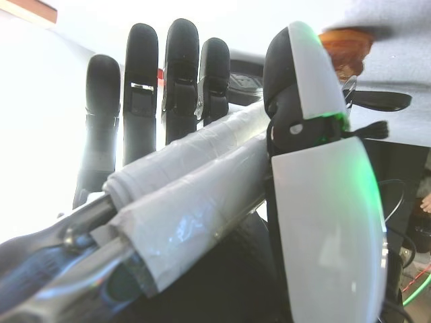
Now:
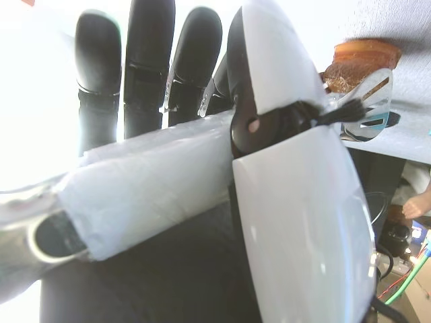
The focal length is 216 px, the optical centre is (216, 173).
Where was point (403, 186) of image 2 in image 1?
[428, 178]
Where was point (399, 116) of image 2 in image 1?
[410, 97]
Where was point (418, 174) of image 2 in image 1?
out of view
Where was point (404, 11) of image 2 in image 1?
out of view
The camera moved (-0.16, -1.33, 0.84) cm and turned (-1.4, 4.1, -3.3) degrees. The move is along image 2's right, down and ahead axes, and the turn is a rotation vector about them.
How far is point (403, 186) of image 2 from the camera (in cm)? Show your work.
Same point in image 1: (428, 178)
Lens distortion: too large to triangulate
Depth: about 108.5 cm
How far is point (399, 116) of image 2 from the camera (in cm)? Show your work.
Same point in image 1: (410, 97)
Lens distortion: too large to triangulate
Depth: about 23.0 cm
